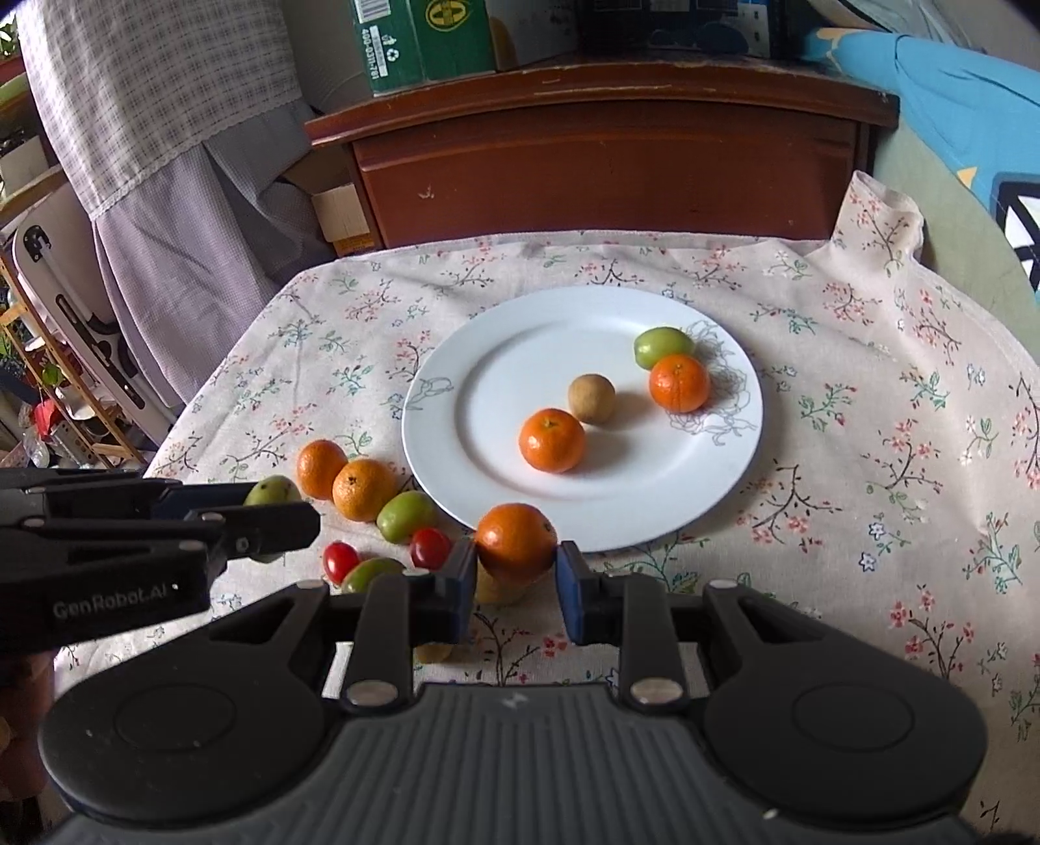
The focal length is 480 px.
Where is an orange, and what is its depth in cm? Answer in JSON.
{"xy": [516, 541], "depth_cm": 13.9}
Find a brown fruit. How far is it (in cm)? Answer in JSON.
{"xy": [590, 398], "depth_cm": 25.1}
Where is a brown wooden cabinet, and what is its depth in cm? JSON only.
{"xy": [611, 169], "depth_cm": 34.3}
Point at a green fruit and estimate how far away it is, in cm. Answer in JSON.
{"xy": [662, 346], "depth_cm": 26.4}
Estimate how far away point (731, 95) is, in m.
0.258
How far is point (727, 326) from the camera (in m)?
0.299
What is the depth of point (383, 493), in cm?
24.1
